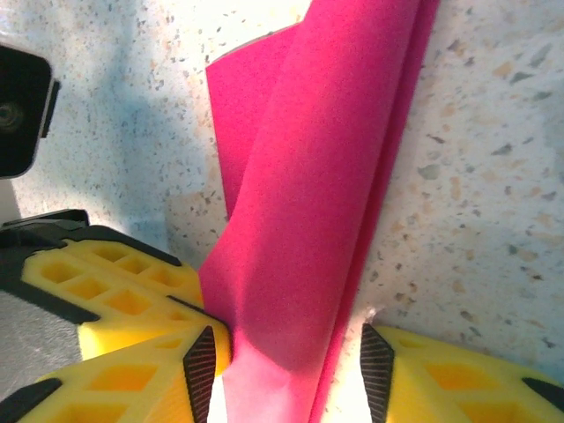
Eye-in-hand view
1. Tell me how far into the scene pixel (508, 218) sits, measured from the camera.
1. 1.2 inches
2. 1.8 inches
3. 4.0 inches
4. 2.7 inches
4
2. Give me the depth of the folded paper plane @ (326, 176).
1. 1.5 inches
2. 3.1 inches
2
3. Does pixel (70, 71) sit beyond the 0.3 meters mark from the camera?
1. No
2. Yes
1
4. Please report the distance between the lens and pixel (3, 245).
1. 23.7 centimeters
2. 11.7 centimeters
2
